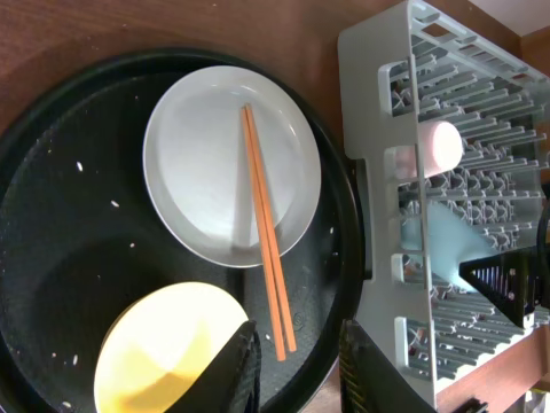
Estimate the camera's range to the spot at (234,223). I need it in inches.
14.3 in
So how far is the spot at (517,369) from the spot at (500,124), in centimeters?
50.6 cm
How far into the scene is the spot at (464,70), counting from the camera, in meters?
0.574 m
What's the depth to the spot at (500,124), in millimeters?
561 mm
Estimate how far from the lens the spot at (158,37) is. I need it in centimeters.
34.1 cm
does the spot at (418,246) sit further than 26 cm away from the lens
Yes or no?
Yes
